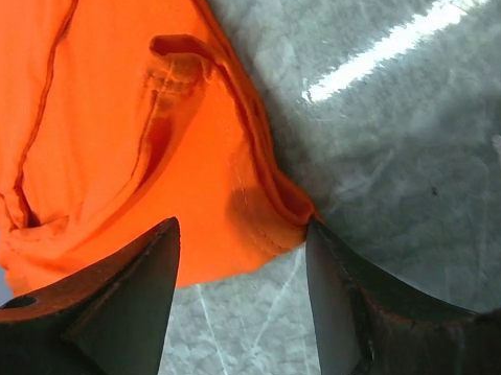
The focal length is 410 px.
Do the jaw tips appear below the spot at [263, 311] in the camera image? No.
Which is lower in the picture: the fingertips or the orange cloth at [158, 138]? The fingertips are lower in the picture.
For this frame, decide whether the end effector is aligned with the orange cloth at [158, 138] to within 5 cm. yes
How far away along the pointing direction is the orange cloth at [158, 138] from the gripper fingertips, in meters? Looks like 0.042 m.
